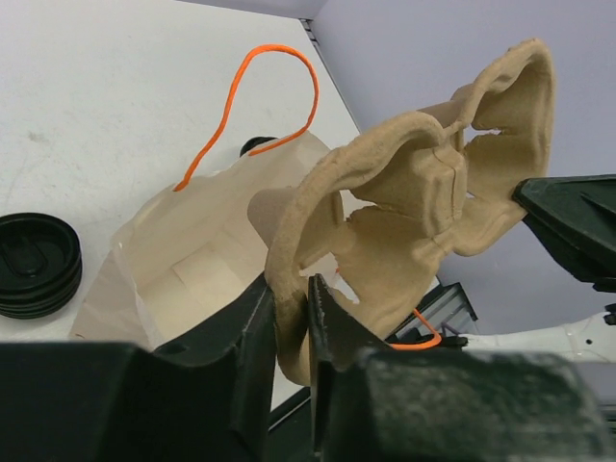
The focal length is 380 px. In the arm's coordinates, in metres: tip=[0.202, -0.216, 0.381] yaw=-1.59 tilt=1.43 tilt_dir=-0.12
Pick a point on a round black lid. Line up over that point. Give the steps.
Round black lid: at (39, 245)
Going straight down, the gripper lands at: (110, 381)
Offset right in the image ≈ -0.104 m
Offset up in the image ≈ 0.106 m
Image right, in the arm's axes = (cos(yaw), sin(yaw)) = (cos(-1.59), sin(-1.59)) = (-0.019, -1.000)
Image up, in the arm's axes = (-sin(yaw), cos(yaw)) = (1.000, -0.019)
Move = offset right * image right + offset up * image up = -0.104 * (-0.019, -1.000) + 0.106 * (1.000, -0.019) = (0.108, 0.102) m
Goal = tip + move = (0.202, -0.216) + (0.108, 0.102) = (0.310, -0.114) m
Distance to move = sqrt(0.108^2 + 0.102^2) = 0.149 m
Already lined up (within 0.02 m)? 0.149 >= 0.02, so no
